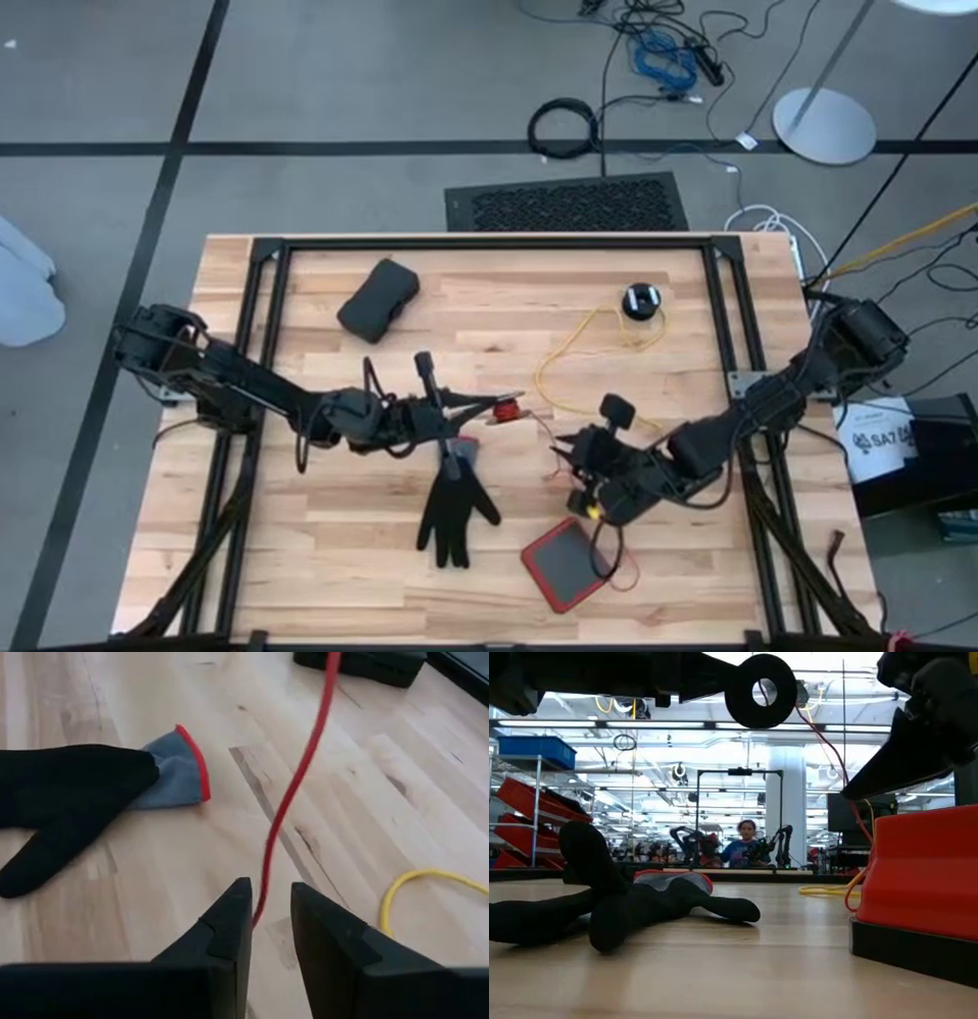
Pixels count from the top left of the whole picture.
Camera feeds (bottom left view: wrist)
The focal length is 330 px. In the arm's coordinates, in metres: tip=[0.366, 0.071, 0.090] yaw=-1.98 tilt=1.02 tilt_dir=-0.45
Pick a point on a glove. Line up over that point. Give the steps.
Glove: pixel (35, 790)
Where the gripper would land: (249, 975)
Offset right in the image ≈ -0.153 m
Offset up in the image ≈ 0.116 m
Image right, in the arm's axes = (cos(yaw), sin(yaw)) = (cos(-1.98), sin(-1.98)) = (-0.398, -0.917)
Image up, in the arm's axes = (-sin(yaw), cos(yaw)) = (0.917, -0.398)
Move = offset right * image right + offset up * image up = -0.153 * (-0.398, -0.917) + 0.116 * (0.917, -0.398) = (0.167, 0.094) m
New position = tip + move = (0.366, 0.071) + (0.167, 0.094) = (0.533, 0.165) m
Length of the move = sqrt(0.167^2 + 0.094^2) = 0.192 m
Lined up already (within 0.02 m)? 0.192 >= 0.02, so no
